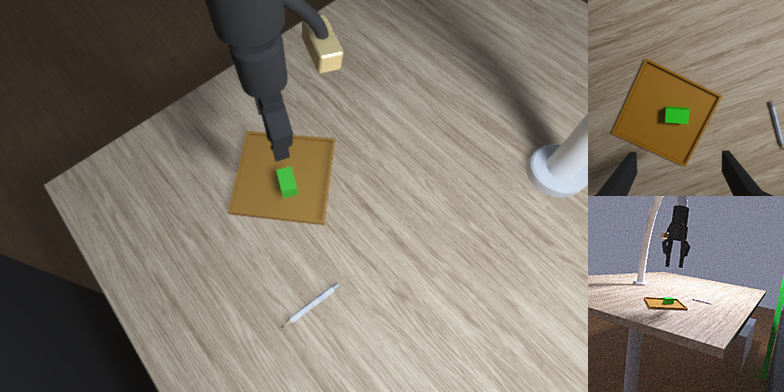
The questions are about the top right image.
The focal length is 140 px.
Query: How much distance separates the camera from the pencil near (776, 123), in centimetres?
Result: The pencil near (776, 123) sits 29 cm from the camera.
Query: Tell me the distance between the pencil near (776, 123) and the block near (677, 115). Measure in centimetres.
Result: The pencil near (776, 123) and the block near (677, 115) are 20 cm apart.
Query: does the block near (677, 115) exceed 40 cm in distance from the camera
(Y/N)
Result: N
Query: distance from camera to the tray near (651, 110), in centimetres?
Result: The tray near (651, 110) sits 28 cm from the camera.
